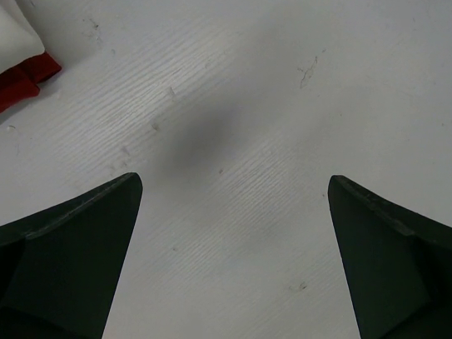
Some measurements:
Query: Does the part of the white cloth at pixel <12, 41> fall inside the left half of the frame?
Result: Yes
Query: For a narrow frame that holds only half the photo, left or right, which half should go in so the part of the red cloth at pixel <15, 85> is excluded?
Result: Right
